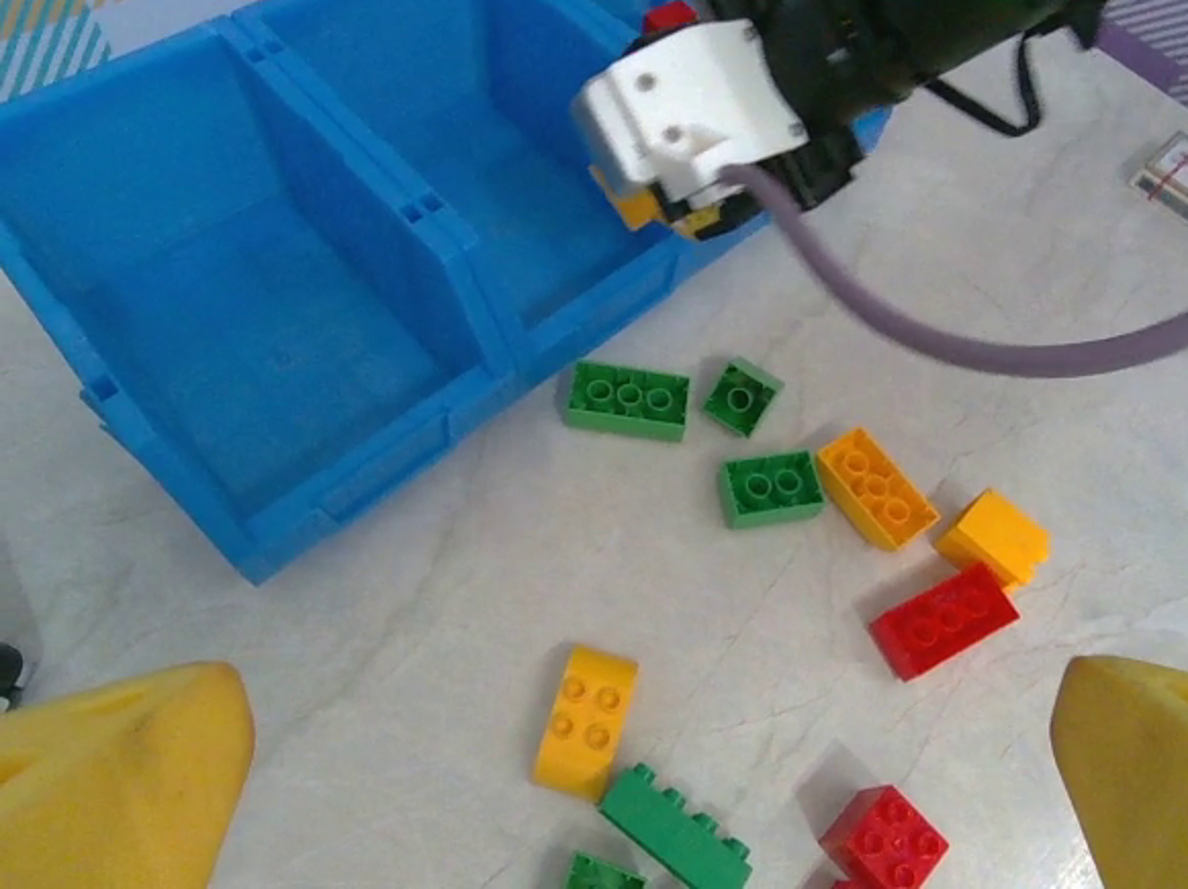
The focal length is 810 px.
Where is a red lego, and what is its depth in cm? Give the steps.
Pixel: (943, 622)
Edge pixels: (883, 655), (1000, 588)
Apparent size = √((1000 - 883)² + (655 - 588)²) = 135 px
Actual size ≈ 6.7 cm
Distance from the camera = focal length × actual size / apparent size = 810 × 6.7 / 135 = 40.2 cm
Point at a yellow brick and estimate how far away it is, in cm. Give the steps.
Pixel: (583, 730)
Edge pixels: (564, 792), (606, 655)
Apparent size = √((606 - 564)² + (792 - 655)²) = 143 px
Actual size ≈ 5.9 cm
Distance from the camera = focal length × actual size / apparent size = 810 × 5.9 / 143 = 33.4 cm
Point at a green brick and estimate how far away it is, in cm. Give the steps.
Pixel: (610, 399)
Edge pixels: (570, 392), (685, 410)
Apparent size = √((685 - 570)² + (410 - 392)²) = 116 px
Actual size ≈ 6.3 cm
Distance from the camera = focal length × actual size / apparent size = 810 × 6.3 / 116 = 44.0 cm
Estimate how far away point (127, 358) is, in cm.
43.0
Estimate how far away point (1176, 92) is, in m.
0.699
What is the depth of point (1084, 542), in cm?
43.6
